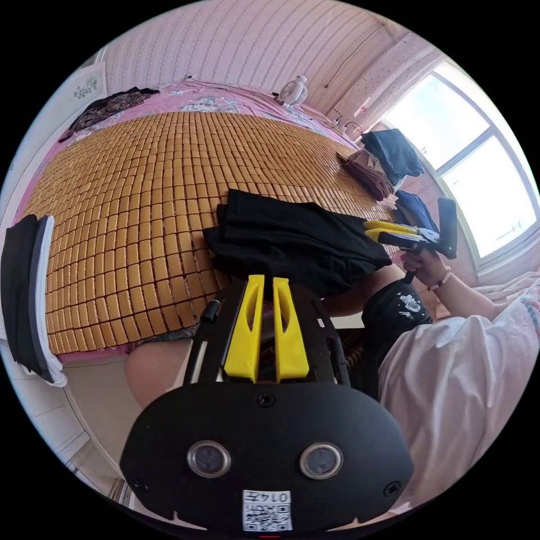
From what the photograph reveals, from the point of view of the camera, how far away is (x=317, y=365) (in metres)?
0.062

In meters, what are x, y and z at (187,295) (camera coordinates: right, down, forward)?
(-0.152, 0.036, 0.261)

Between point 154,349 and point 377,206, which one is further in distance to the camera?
point 377,206

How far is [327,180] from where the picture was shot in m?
0.562

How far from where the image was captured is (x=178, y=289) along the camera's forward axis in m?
0.258

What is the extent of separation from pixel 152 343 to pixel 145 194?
325 millimetres

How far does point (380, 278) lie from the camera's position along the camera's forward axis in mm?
513

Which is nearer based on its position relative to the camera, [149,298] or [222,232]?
[149,298]

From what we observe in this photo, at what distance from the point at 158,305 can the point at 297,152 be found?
0.747 metres

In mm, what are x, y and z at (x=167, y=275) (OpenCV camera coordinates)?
(-191, 0, 257)

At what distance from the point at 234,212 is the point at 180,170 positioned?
0.212 metres

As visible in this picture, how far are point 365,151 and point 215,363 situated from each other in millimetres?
999

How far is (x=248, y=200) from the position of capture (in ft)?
1.161

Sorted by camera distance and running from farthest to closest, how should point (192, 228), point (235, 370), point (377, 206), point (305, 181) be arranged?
point (377, 206) → point (305, 181) → point (192, 228) → point (235, 370)

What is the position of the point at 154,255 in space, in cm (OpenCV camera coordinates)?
(-22.5, -3.9, 25.5)

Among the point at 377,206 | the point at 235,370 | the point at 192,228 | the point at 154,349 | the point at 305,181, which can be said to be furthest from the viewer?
the point at 377,206

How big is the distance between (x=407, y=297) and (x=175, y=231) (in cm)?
67.3

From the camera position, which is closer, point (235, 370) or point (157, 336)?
point (235, 370)

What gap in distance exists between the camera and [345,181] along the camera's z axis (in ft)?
2.055

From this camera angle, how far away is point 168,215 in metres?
0.285

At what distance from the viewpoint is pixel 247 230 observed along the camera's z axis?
1.045 ft

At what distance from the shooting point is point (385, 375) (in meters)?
0.241

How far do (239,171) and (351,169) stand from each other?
624 mm
